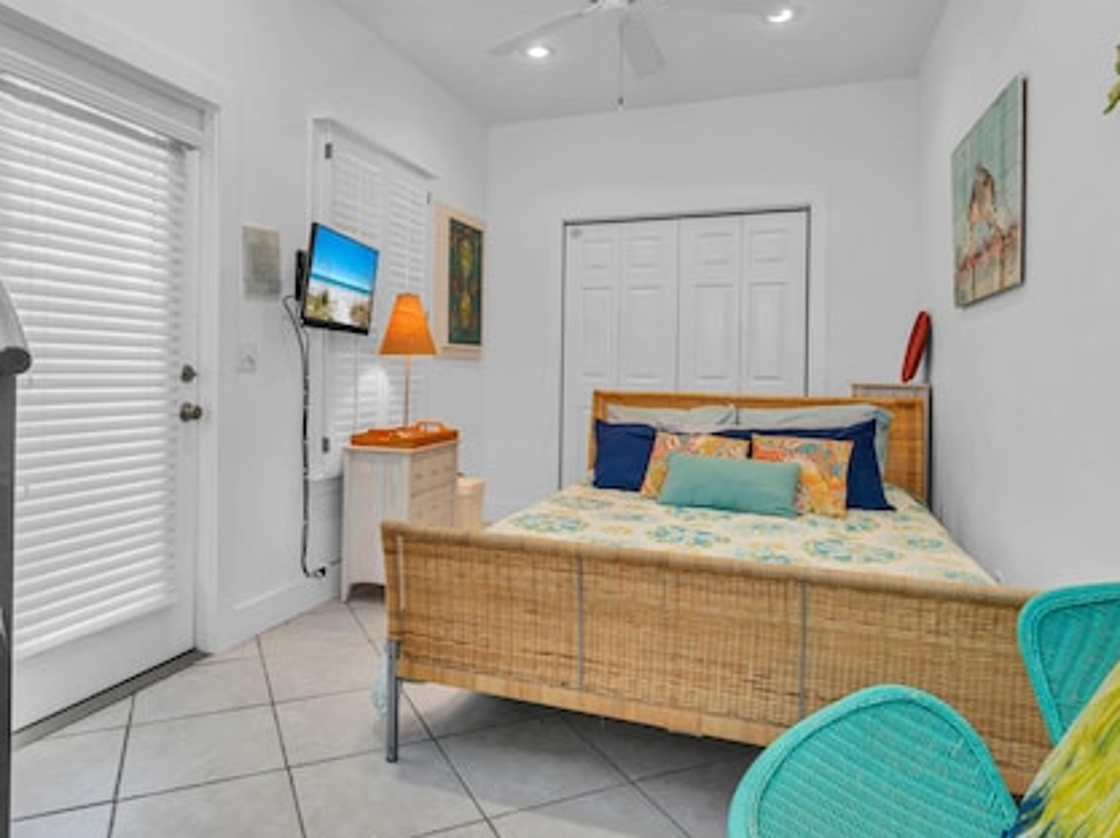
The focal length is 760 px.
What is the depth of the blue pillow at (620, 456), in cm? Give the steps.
Endpoints: (624, 423), (624, 491)
Physical size ~ 31.7 cm
Apparent size = 491 - 423 = 68 px
Distance from the camera = focal length * physical size / apparent size = 760 * 31.7 / 68 = 354.3 cm
